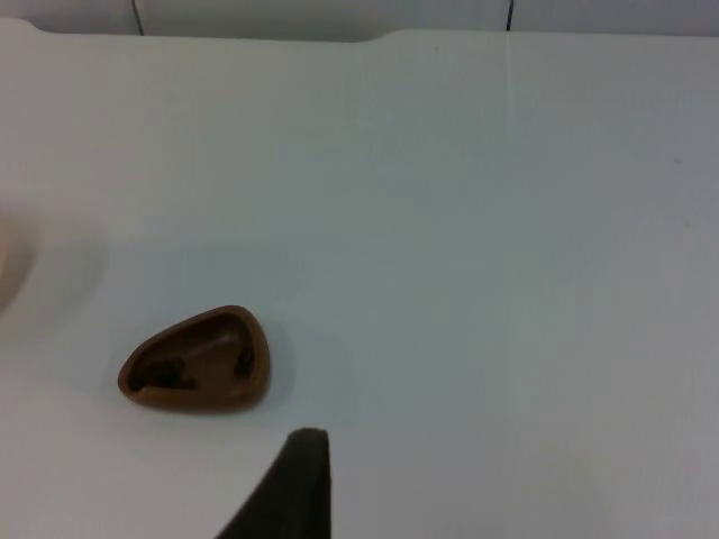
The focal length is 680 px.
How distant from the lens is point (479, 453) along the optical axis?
0.419 meters

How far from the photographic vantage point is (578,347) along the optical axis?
46.7 cm

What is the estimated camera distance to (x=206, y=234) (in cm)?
54.4

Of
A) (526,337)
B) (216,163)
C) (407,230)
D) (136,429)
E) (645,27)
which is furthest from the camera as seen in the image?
(645,27)

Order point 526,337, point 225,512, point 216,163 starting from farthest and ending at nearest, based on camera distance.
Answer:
point 216,163 → point 526,337 → point 225,512

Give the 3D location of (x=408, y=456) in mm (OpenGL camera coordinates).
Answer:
(31, -102, -418)

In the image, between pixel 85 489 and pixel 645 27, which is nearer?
pixel 85 489

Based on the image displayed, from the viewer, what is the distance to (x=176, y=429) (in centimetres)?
43.4

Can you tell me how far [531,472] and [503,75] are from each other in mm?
416

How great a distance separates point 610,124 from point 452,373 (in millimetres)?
311

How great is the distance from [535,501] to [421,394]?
94mm

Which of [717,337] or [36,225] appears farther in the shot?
[36,225]

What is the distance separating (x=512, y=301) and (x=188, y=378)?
0.763 feet

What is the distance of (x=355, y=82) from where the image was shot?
26.51 inches

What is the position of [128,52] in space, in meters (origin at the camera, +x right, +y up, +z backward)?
(-0.237, 0.245, -0.714)

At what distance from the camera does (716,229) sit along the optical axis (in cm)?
53.5

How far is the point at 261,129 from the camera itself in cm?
62.8

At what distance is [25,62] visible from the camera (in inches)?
27.76

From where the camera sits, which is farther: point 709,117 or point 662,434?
point 709,117

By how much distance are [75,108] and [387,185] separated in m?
0.312

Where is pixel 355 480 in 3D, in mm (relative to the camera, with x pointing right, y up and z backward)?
(-2, -114, -409)

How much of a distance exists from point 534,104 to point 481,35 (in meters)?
0.127

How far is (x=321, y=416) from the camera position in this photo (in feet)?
1.435
